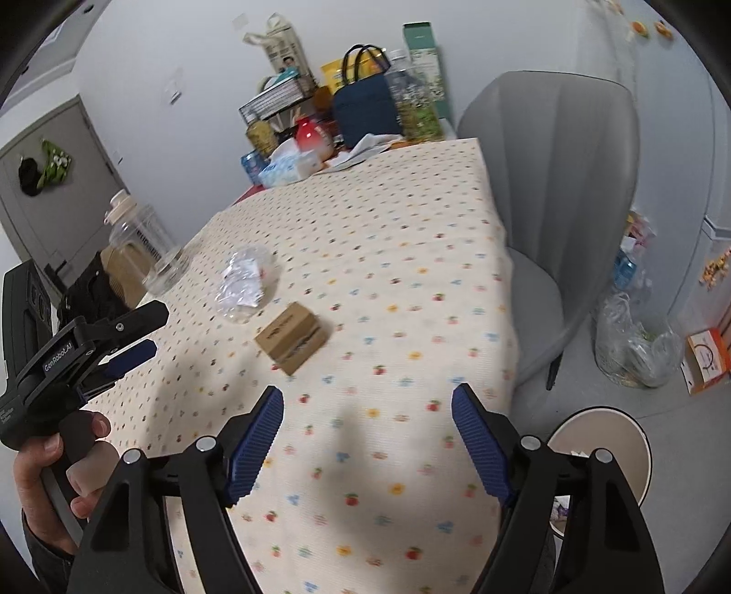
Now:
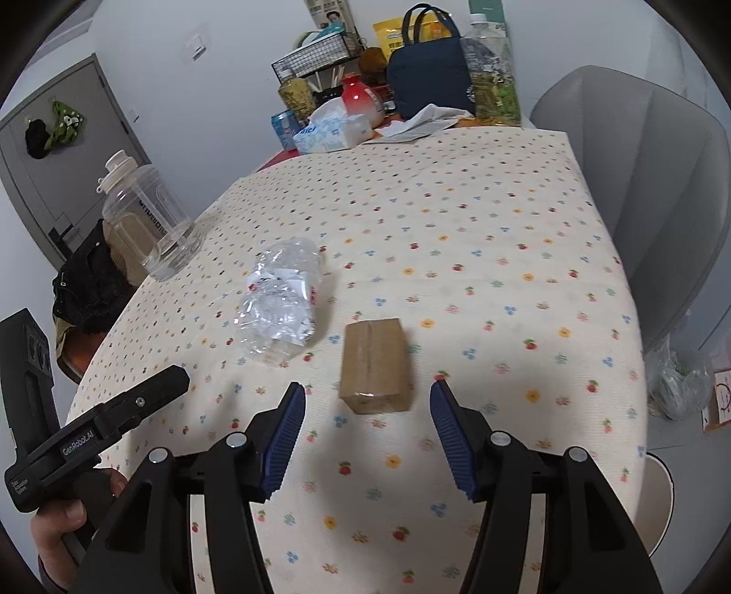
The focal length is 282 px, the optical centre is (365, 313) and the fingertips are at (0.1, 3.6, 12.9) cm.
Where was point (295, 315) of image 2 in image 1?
[252, 288]
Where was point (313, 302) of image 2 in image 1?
[262, 277]
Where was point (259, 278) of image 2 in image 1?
[230, 271]
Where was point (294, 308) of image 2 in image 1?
[251, 284]
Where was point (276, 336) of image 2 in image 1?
[241, 303]
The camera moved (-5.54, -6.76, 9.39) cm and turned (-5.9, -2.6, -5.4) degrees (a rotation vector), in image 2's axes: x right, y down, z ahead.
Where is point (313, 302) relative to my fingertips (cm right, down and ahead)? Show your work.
Same point in image 1: (262, 277)
Lens distortion: small
With the camera's turn undone = (262, 277) rotated by (5.9, 2.6, 5.4) degrees = (280, 239)
Disparity in y = 239 - 302 = -63 px
Pixels from centre = 239 - 313 = -74 px
Depth = (focal length * move down - pixels from centre * move ahead) / disparity = (282 * (-6.76) - (-74) * 9.39) / (-63) = (-1906.32 - (-694.86)) / (-63) = -1211.46 / (-63) = 19.2 cm
Right of the camera = (x - centre x) * depth / focal length = (313 - 365) * 19.2 / 282 = -3.5 cm
Down from the camera = (y - centre y) * depth / focal length = (302 - 313) * 19.2 / 282 = -0.7 cm
Offset = (right, down, depth) - fingertips = (-3.5, -0.7, 19.2) - (0.1, 3.6, 12.9) = (-3.6, -4.3, 6.3) cm
Between the fingers? no
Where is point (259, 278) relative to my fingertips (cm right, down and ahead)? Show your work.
Same point in image 1: (230, 271)
Lens distortion: too large to triangulate
Estimated depth: about 21.0 cm
Right of the camera: about -8.4 cm
Down from the camera: about -2.8 cm
Offset = (right, down, depth) - fingertips = (-8.4, -2.8, 21.0) - (0.1, 3.6, 12.9) = (-8.5, -6.4, 8.1) cm
Between the fingers? no
